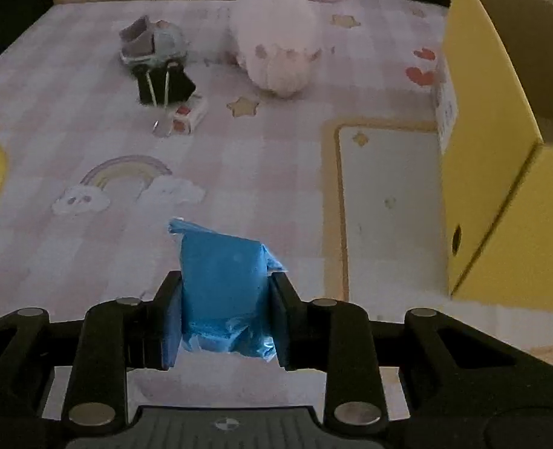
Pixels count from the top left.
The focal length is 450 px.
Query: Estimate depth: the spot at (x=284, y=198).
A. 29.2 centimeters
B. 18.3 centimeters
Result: A
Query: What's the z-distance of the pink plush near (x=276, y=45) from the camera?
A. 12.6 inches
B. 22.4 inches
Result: A
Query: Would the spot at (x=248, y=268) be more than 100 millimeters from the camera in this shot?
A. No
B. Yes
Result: B
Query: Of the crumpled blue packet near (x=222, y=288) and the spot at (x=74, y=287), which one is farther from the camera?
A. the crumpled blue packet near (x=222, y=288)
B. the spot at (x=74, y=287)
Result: B
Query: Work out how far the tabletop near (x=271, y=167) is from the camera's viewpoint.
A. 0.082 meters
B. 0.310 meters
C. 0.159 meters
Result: B
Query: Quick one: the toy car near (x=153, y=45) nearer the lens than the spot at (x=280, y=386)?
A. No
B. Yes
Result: A
